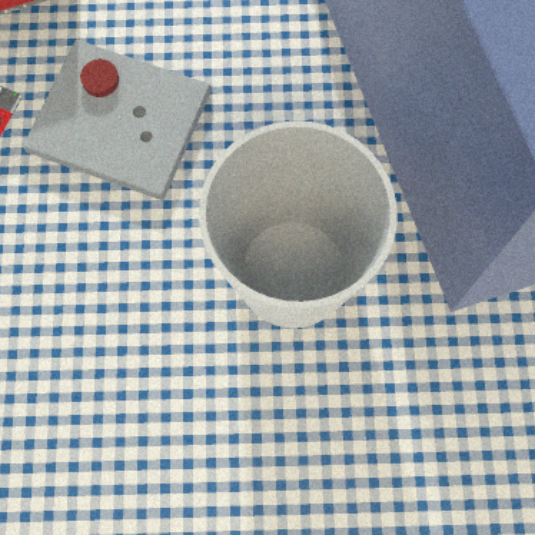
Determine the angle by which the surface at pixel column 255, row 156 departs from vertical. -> 8 degrees.
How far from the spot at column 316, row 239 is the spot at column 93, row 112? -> 5.6 inches.
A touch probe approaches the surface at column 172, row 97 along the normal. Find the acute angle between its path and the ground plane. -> 90 degrees.
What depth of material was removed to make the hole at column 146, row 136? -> 0.3 inches.
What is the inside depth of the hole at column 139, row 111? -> 0.2 inches.
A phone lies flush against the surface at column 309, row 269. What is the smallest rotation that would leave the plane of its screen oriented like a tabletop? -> 0 degrees.
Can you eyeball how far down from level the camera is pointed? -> 75 degrees.
